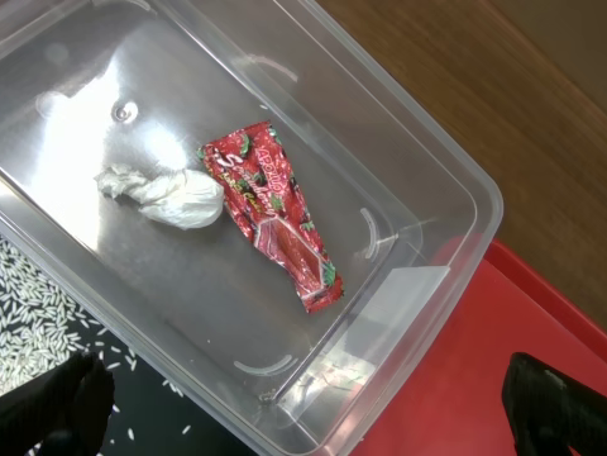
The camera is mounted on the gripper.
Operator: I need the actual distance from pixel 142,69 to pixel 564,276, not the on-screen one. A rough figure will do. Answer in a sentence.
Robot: Measured in 3D, the distance from pixel 142,69 to pixel 564,276 is 389 millimetres.
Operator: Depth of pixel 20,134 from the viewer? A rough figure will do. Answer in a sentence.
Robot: The z-distance from the camera to pixel 20,134 is 266 millimetres.
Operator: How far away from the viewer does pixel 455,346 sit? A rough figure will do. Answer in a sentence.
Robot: The camera is separated from pixel 455,346 by 315 millimetres.
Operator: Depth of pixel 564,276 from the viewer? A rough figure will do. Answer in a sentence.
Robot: The camera depth at pixel 564,276 is 362 millimetres.
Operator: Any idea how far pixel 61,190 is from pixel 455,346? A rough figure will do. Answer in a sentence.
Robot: The segment joining pixel 61,190 and pixel 455,346 has a length of 302 millimetres.
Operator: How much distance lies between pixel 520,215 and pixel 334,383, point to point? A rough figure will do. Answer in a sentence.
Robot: Pixel 520,215 and pixel 334,383 sit about 240 millimetres from each other.
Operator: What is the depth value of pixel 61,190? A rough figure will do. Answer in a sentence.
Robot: In this image, the depth of pixel 61,190 is roughly 265 millimetres.
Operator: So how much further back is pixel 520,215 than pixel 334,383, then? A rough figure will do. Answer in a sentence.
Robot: The depth offset of pixel 520,215 relative to pixel 334,383 is 130 millimetres.
